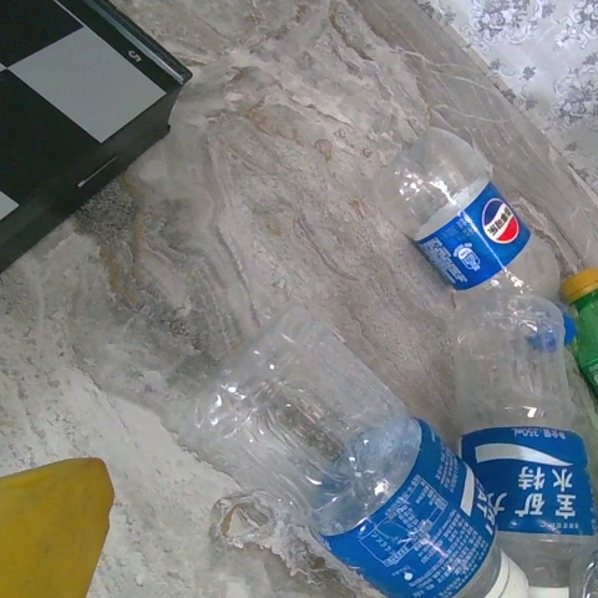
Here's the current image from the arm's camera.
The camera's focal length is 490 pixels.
> Cutting a strip off one side of this photo to lose the yellow cap near 591,279 but keep the blue-labelled bottle near 297,420, which side should I cut, left or right?
right
> Which way, rightward or leftward in the camera's view, must the yellow cap near 591,279 be slid to knock into the blue-labelled bottle near 297,420?
leftward
> With fake shallow focus locked on the nearest part of the scene, which of the blue-labelled bottle near 297,420 or the yellow cap near 591,279 would look softer?
the yellow cap
